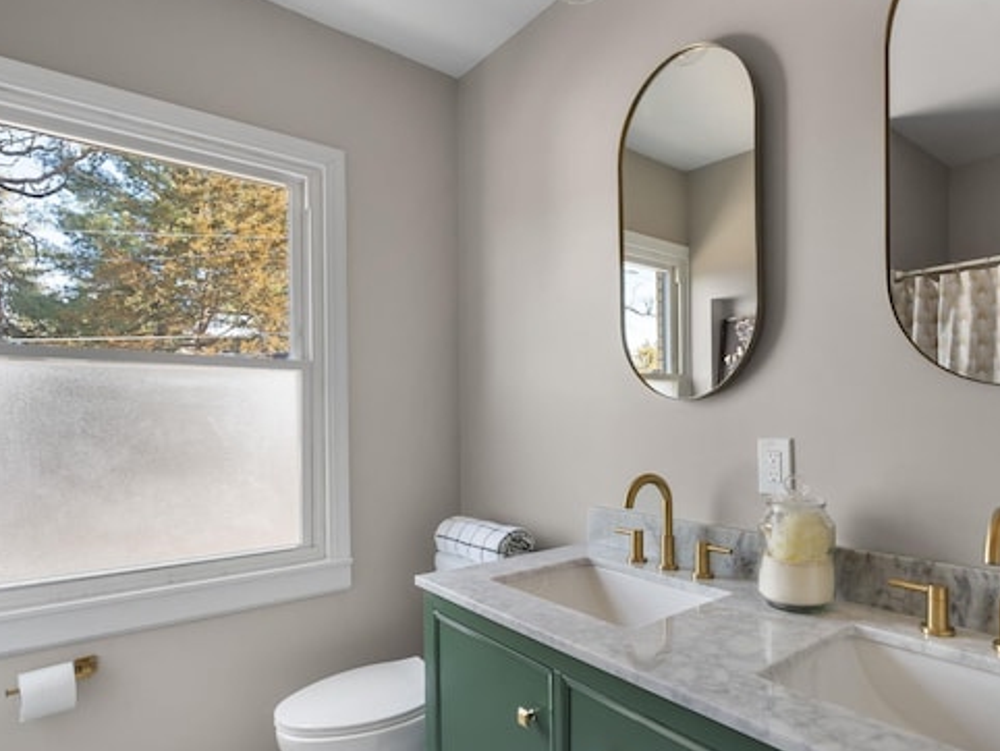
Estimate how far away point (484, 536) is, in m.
1.94
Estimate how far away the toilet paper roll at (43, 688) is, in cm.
154.0
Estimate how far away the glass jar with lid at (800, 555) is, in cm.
112.9
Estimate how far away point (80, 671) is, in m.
1.63
